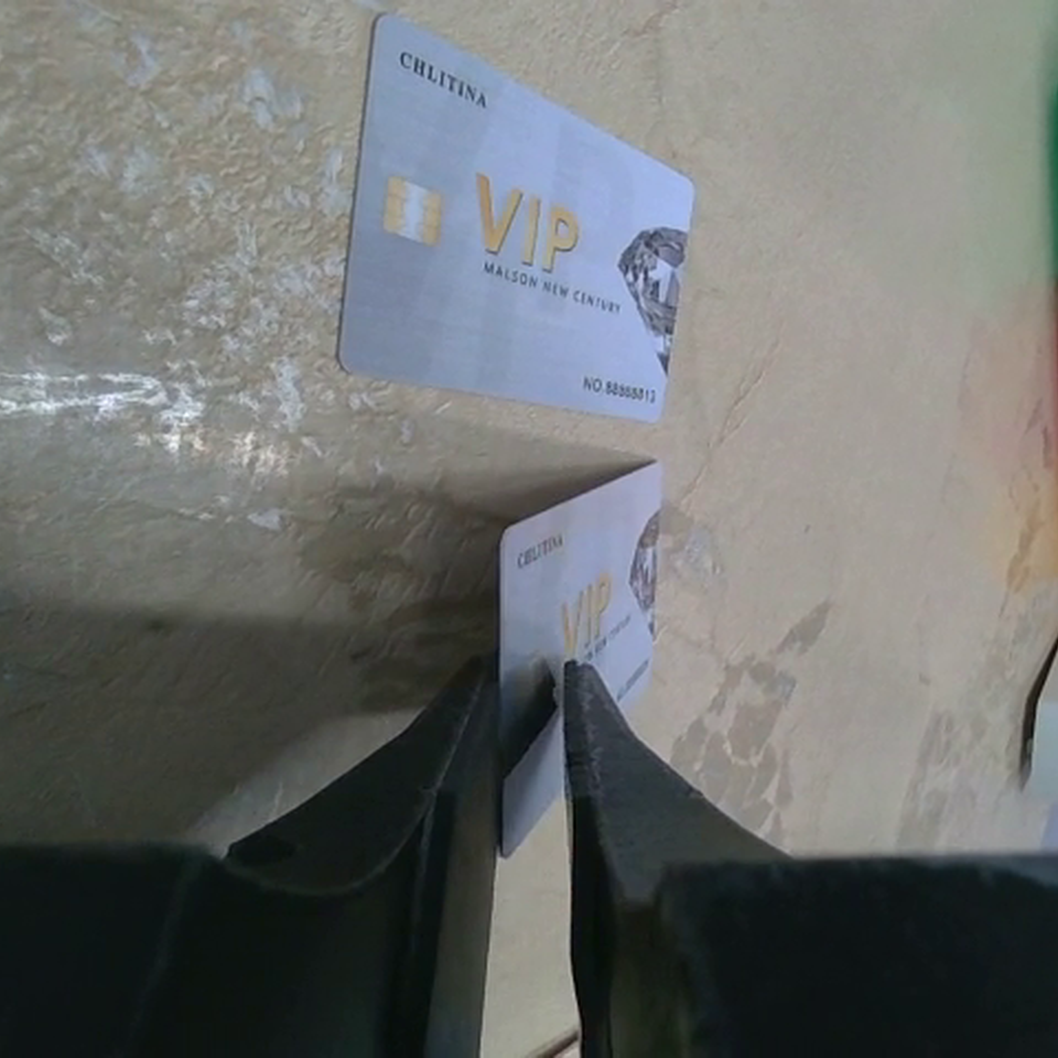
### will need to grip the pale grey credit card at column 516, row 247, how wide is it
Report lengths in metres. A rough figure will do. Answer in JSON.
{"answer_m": 0.05}

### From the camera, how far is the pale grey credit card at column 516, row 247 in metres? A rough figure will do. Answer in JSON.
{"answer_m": 0.16}

